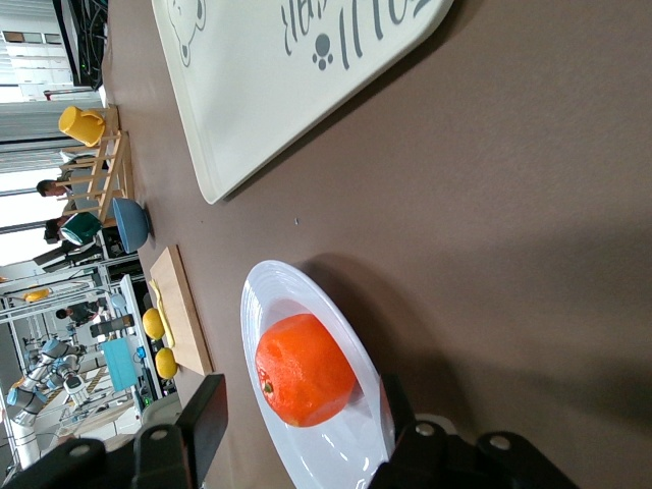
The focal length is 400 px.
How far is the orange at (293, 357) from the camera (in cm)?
26.9
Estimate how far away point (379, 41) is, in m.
0.191
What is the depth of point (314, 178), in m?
0.274
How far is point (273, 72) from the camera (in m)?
0.281
